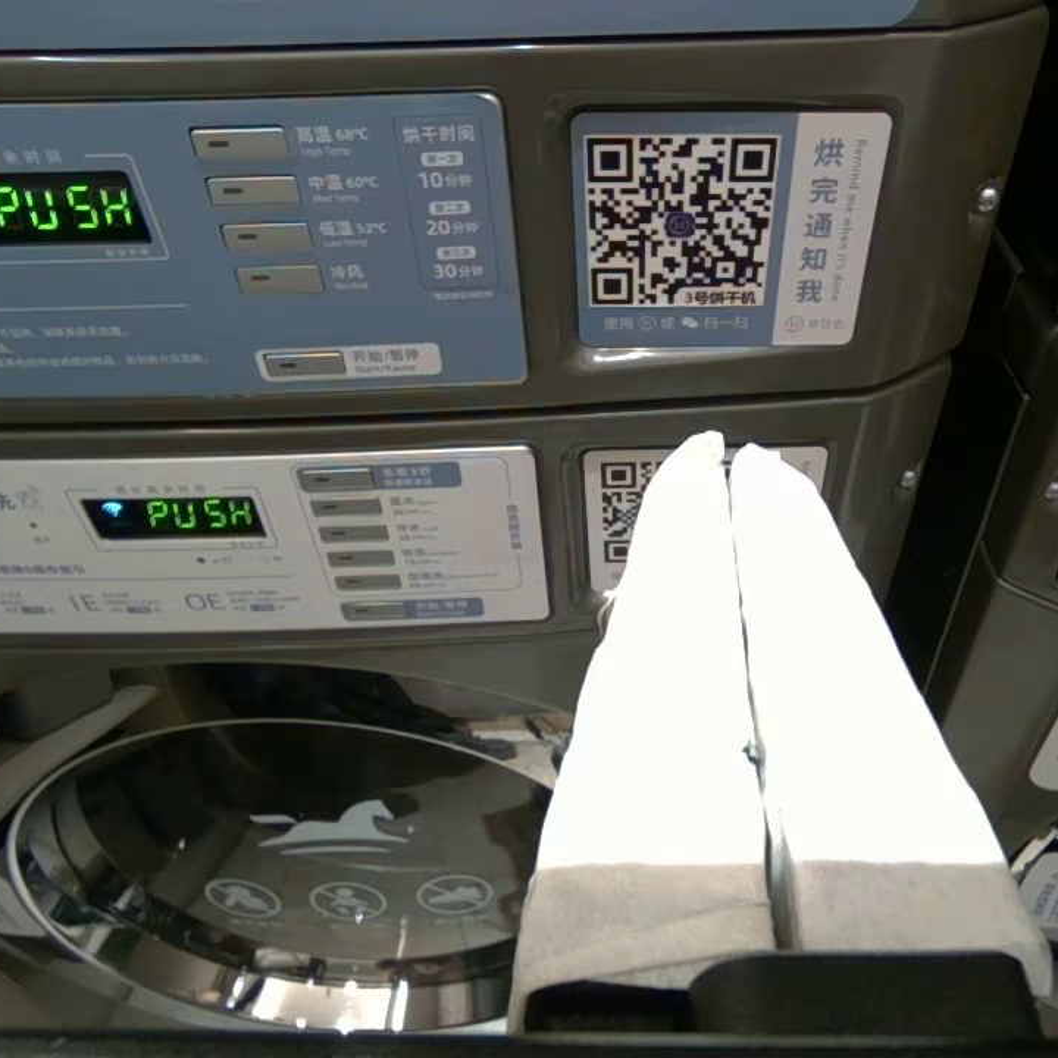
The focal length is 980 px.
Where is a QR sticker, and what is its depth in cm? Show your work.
Position in the image: (679, 188)
Endpoints: (588, 221), (775, 221)
Span in pixels = 775 − 588 = 187 px
Physical span ≈ 6.1 cm
Depth = focal length × physical span ÷ span in pixels = 980 × 6.1 ÷ 187 = 32.0 cm
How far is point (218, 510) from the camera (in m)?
0.390
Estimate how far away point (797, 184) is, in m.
0.309
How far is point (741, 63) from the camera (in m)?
0.280
